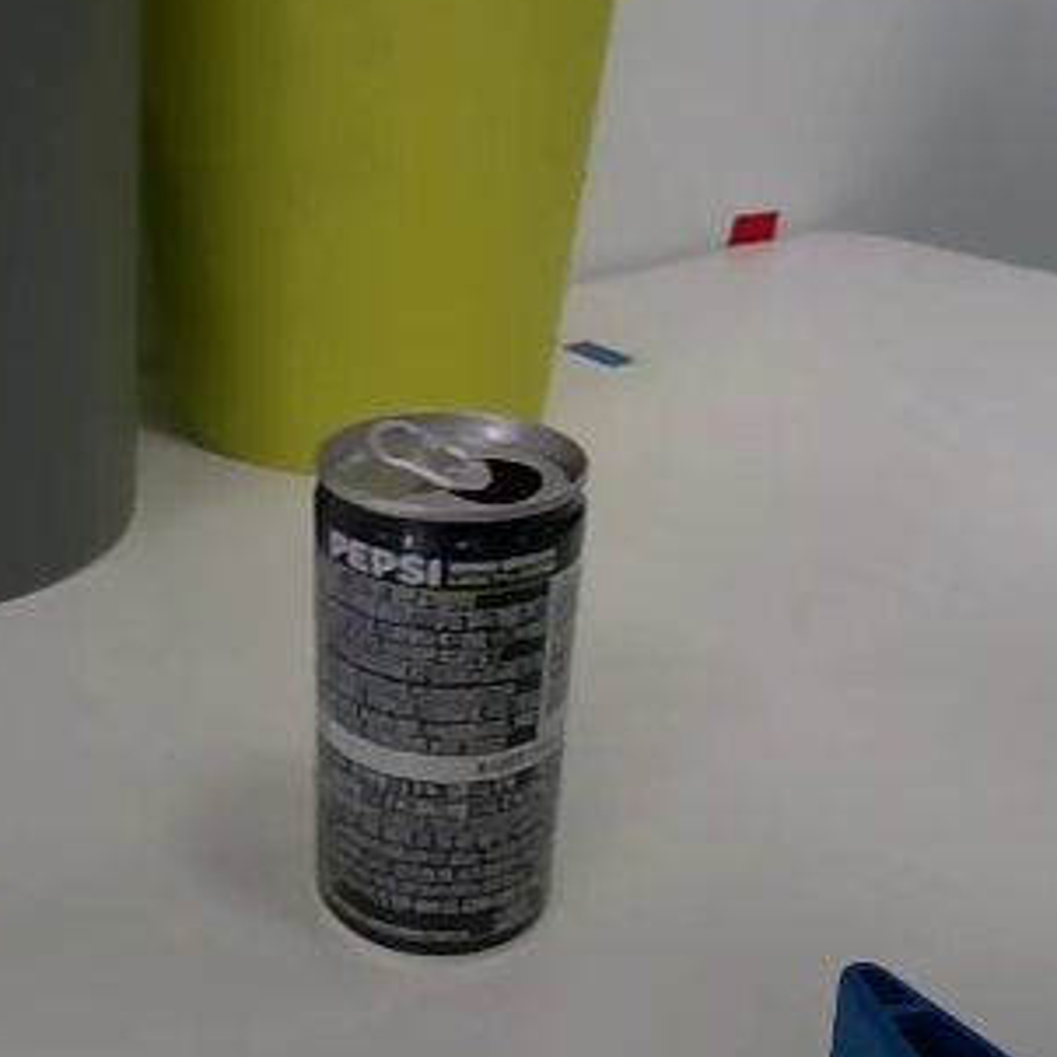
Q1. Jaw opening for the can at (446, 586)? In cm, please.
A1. The real-world width of the can at (446, 586) is close to 4.8 centimeters.

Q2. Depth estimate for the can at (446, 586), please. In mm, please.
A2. The can at (446, 586) appears at a camera distance of 246 millimeters.

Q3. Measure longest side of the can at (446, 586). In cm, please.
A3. Measured along its longest side, the can at (446, 586) is about 11.1 centimeters.

